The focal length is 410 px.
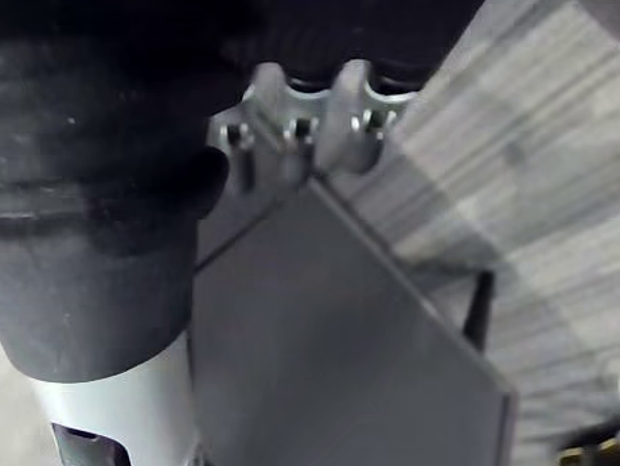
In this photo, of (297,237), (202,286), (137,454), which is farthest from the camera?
(297,237)

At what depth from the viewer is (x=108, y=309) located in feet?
0.181

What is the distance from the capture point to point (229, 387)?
312mm

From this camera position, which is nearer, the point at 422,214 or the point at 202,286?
the point at 202,286

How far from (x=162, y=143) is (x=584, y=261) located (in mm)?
729

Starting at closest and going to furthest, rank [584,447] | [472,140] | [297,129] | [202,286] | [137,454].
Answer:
[137,454]
[297,129]
[202,286]
[472,140]
[584,447]

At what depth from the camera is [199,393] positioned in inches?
11.67

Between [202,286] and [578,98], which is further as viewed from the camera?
[578,98]

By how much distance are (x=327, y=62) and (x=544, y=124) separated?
0.557m

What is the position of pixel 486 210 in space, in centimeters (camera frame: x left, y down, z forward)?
(-27.1, -3.6, 66.1)

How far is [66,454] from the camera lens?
6.8 centimetres

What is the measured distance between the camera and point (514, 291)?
28.46 inches

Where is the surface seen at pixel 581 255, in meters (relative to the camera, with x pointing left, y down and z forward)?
(-0.395, 0.031, 0.642)

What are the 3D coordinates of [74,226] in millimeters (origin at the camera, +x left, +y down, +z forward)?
(29, -1, 47)

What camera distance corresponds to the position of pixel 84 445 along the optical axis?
0.218 feet

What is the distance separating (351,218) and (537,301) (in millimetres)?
403

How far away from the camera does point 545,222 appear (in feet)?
2.080

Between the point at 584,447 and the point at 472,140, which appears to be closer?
the point at 472,140

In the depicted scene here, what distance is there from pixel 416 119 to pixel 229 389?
1.578ft

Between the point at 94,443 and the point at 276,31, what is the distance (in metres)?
0.083

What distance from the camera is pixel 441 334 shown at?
0.499 metres

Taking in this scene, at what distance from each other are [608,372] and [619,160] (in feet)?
1.263

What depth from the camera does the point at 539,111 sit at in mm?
554
